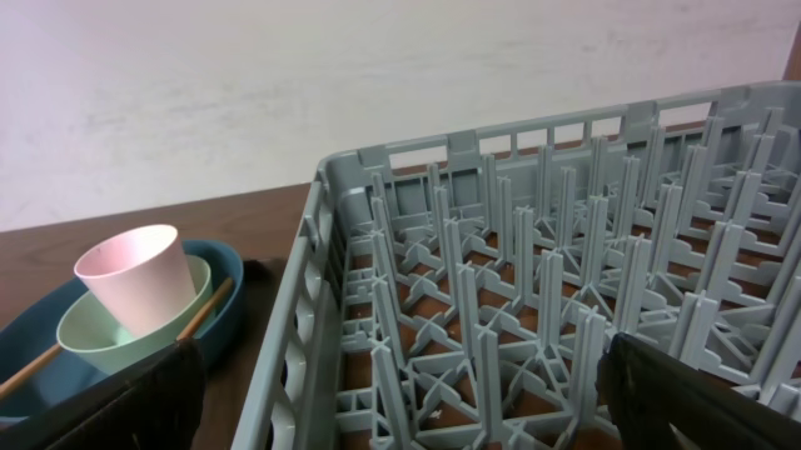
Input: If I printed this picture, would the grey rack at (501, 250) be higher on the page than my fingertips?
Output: Yes.
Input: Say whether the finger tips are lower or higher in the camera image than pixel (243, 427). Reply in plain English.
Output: In the camera image, the finger tips appear higher than pixel (243, 427).
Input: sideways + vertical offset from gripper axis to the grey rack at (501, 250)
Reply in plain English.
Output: The in-plane displacement from the gripper axis to the grey rack at (501, 250) amounts to 96 millimeters right and 111 millimeters down.
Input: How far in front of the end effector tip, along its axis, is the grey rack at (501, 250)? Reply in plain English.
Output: Ignoring sideways offset, the grey rack at (501, 250) is ahead of the fingertips along the gripper's axis by 266 millimeters.
